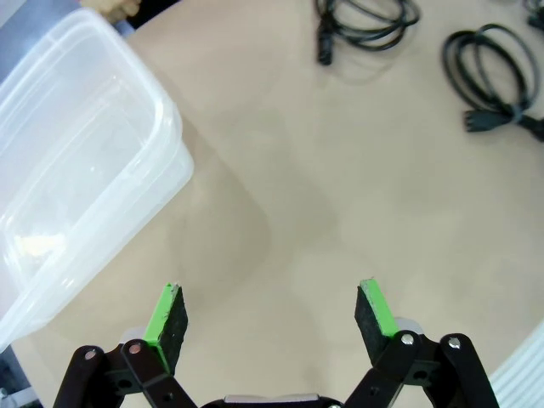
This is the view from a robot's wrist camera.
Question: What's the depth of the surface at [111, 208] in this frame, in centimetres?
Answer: about 19 centimetres

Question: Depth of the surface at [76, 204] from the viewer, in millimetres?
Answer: about 298 millimetres

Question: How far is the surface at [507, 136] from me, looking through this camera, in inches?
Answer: about 11 inches

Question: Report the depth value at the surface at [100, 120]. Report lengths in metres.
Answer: about 0.31 metres

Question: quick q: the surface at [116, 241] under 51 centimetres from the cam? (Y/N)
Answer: Y

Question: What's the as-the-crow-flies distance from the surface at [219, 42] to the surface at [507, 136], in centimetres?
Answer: about 35 centimetres

